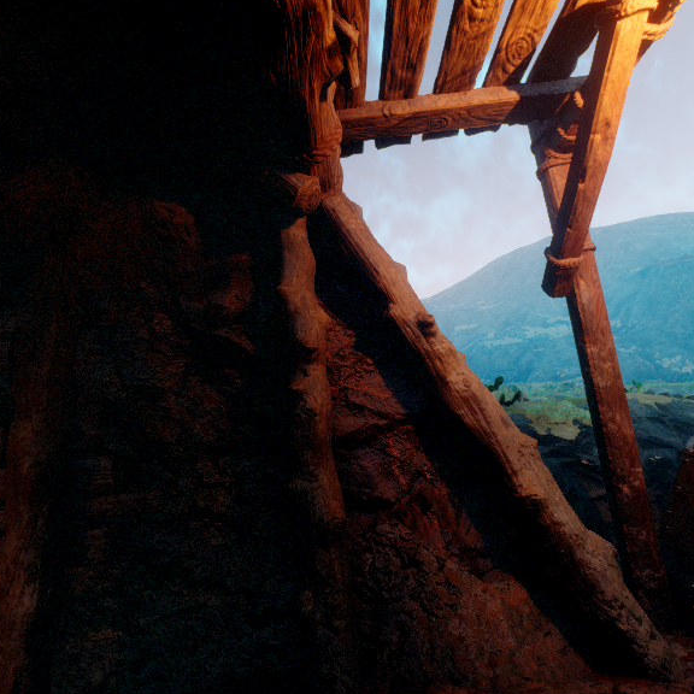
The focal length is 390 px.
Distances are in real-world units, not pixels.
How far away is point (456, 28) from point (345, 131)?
1070 mm

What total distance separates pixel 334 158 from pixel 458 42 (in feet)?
3.93

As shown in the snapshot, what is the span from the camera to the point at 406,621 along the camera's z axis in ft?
9.39

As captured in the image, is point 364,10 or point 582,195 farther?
point 582,195

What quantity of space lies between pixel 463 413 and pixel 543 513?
87 centimetres

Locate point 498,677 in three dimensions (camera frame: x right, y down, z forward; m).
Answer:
(0.99, 2.16, 2.59)

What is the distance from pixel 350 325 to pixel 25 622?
3.00 m

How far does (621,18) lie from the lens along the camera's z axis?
2.44 metres

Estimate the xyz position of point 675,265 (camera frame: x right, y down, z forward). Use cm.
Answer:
(4534, -1126, 5410)

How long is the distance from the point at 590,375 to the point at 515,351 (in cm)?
5399

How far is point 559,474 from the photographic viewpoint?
4.45 metres

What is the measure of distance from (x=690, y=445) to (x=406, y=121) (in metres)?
3.70

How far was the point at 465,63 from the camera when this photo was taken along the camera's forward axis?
298 cm

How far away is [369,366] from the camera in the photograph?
3.38 metres

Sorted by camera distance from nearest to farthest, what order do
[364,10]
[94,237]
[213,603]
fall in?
[364,10], [94,237], [213,603]

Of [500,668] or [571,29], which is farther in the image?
[571,29]

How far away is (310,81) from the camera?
2.37 metres

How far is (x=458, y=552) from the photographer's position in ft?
9.83

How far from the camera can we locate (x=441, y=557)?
117 inches

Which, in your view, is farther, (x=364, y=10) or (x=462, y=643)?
(x=462, y=643)

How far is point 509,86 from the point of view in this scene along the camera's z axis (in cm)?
324

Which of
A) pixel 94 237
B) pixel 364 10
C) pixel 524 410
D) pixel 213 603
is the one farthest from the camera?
pixel 524 410

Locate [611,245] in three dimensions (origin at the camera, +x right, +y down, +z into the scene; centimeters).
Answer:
(5037, -1944, 7429)
